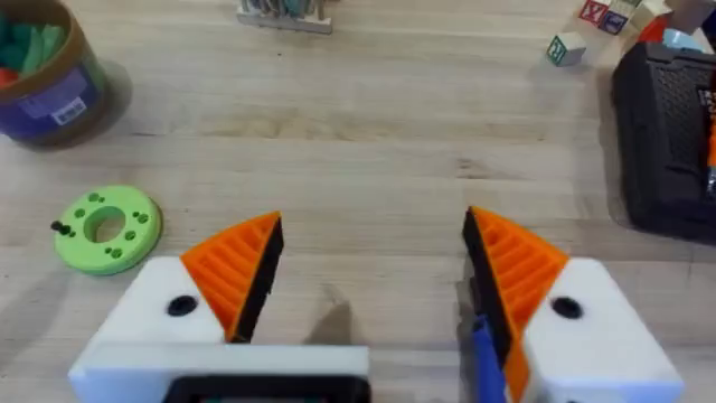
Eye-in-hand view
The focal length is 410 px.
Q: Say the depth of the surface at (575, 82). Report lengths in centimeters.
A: Approx. 52.6 centimeters
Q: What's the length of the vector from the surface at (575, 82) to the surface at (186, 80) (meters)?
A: Approx. 0.490 meters
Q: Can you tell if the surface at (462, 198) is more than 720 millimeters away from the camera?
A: No
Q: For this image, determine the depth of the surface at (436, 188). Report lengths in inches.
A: Approx. 17.5 inches
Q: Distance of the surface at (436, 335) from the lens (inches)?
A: Approx. 14.7 inches
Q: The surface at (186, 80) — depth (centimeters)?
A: Approx. 50.0 centimeters
